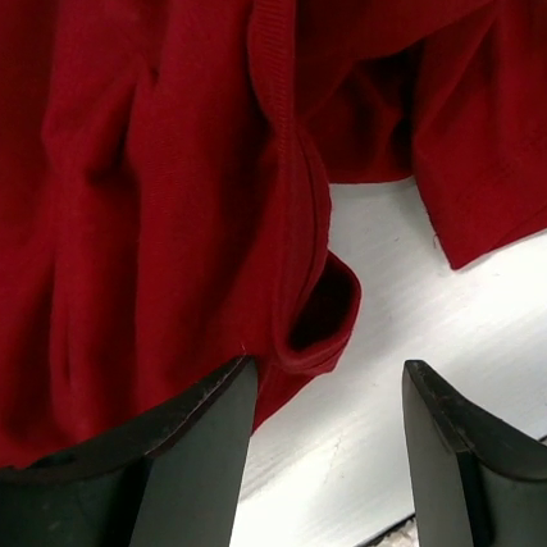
Am I, at my fingertips, closer than 200 mm to the t-shirt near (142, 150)? yes
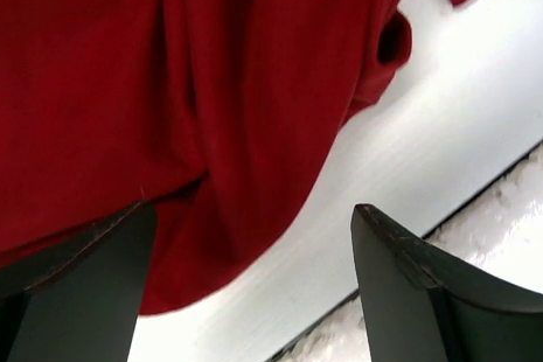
Am I, at my fingertips, closer than 50 mm to the t-shirt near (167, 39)? no
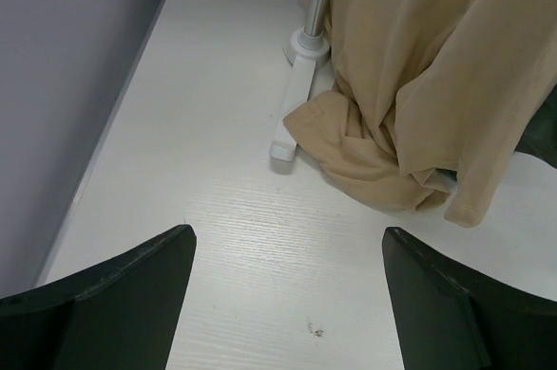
Am I, at my fingertips, closer than 380 mm to the beige garment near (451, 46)? yes
